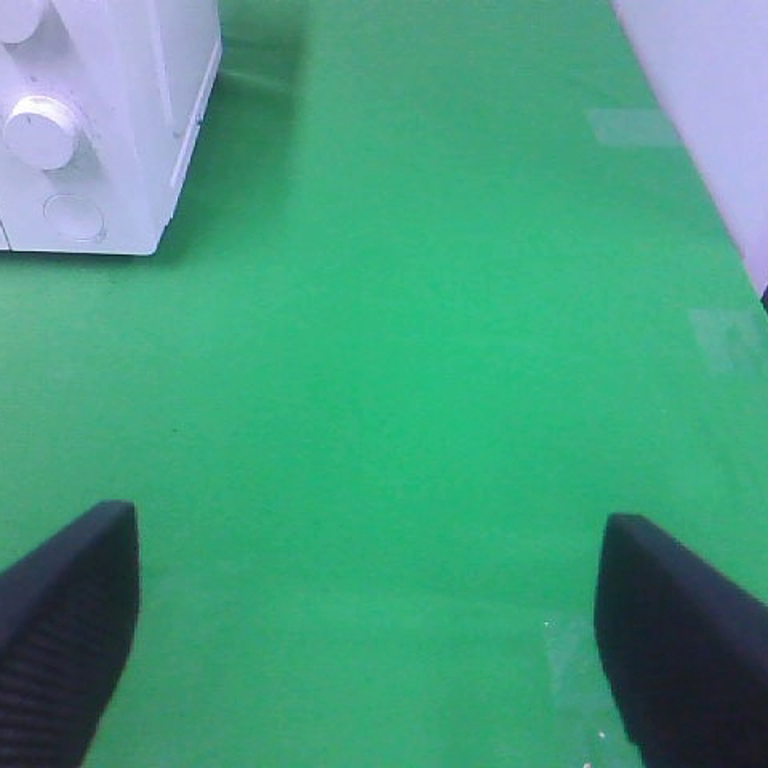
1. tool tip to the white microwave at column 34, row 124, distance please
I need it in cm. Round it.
The fingertips are 39 centimetres from the white microwave at column 34, row 124.
